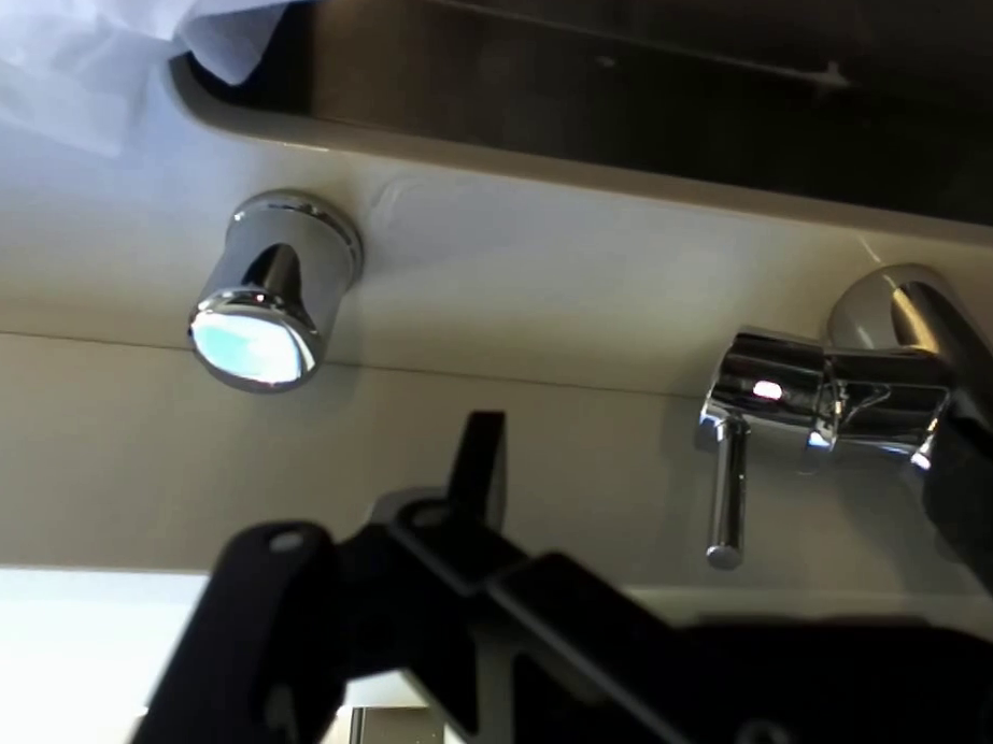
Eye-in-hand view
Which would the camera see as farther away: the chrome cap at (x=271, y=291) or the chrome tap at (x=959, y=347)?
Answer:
the chrome tap
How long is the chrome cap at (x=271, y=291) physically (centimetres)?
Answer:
7.1 cm
